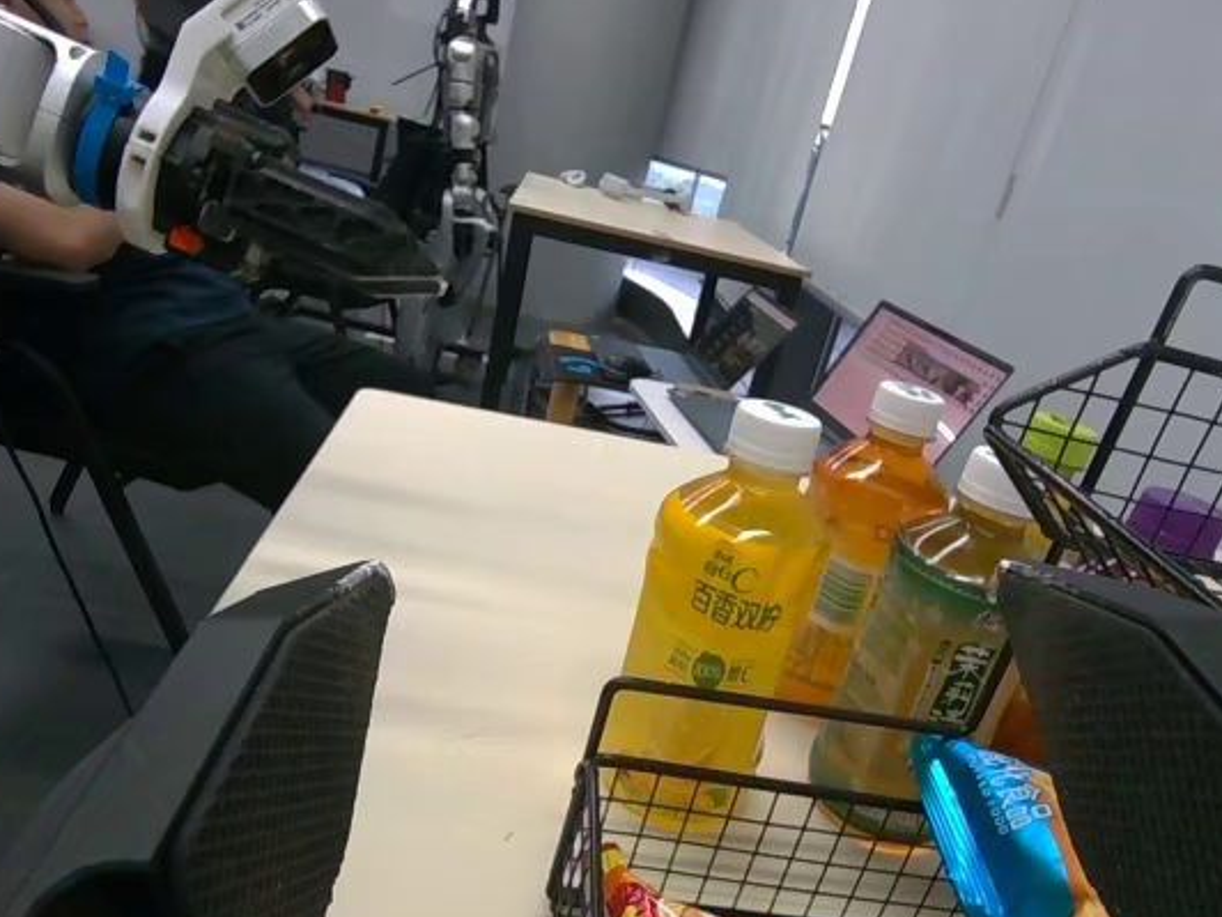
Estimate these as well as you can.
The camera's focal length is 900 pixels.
I'm wondering whether the white cap at pixel (777, 437) is less wide than 4.2 cm.
Yes.

Which is the far one, the white cap at pixel (777, 437) or the laptop at pixel (894, 345)?
The laptop.

